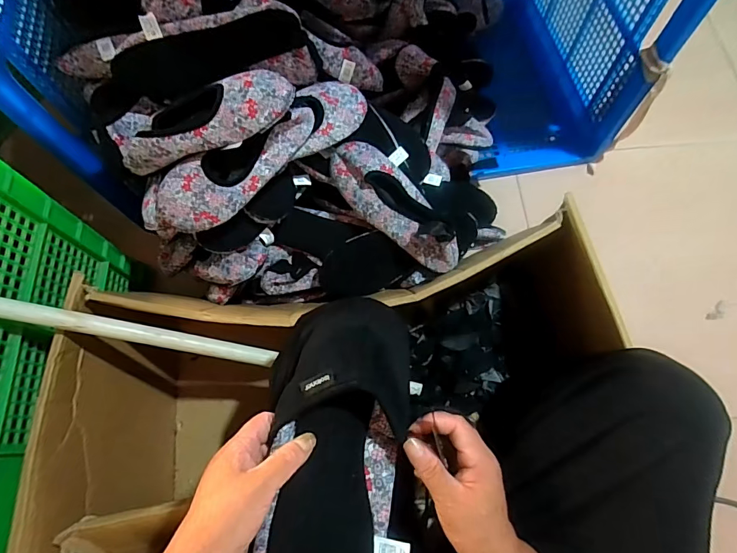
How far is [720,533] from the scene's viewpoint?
0.743 m

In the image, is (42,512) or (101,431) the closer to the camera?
(42,512)

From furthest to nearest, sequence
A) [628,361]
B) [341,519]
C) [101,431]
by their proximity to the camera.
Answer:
1. [101,431]
2. [628,361]
3. [341,519]

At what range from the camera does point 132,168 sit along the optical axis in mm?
609

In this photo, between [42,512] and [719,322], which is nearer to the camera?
[42,512]

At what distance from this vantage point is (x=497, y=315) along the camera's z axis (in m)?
0.767

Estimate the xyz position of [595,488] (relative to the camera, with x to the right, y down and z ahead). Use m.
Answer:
(0.202, 0.188, 0.378)

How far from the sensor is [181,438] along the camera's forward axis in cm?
80.1

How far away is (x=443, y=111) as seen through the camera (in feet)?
2.629

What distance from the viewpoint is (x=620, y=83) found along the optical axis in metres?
0.856

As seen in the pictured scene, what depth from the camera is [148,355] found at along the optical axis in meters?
0.779

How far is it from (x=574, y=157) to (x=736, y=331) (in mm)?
565

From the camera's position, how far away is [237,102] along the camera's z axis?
55.5 cm

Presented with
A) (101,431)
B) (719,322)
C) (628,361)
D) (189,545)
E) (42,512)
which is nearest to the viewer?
(189,545)

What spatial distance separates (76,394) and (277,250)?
35.4 cm

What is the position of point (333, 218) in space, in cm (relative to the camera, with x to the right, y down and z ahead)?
(-5.9, -10.0, 73.9)

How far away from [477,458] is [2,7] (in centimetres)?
84.0

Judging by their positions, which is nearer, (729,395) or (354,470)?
(354,470)

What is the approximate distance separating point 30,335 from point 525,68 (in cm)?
124.3

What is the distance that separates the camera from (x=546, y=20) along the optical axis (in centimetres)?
106.3

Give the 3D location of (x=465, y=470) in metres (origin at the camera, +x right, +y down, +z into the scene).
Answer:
(0.082, 0.163, 0.361)

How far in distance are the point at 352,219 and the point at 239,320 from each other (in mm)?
259

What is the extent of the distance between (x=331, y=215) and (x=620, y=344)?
18.66 inches
